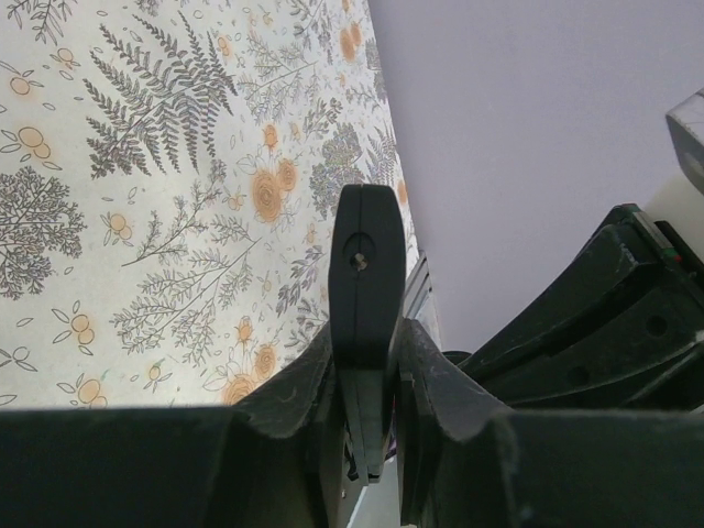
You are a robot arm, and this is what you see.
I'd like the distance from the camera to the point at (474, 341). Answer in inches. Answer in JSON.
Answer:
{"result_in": 34.7}
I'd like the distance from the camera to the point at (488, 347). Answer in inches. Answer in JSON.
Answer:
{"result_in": 7.5}
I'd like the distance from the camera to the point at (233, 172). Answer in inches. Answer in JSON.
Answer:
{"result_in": 14.9}
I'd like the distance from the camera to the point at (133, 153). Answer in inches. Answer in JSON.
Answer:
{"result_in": 11.6}
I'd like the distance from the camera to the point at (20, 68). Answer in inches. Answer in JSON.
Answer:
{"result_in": 9.4}
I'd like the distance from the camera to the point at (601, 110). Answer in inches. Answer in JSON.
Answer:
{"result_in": 25.0}
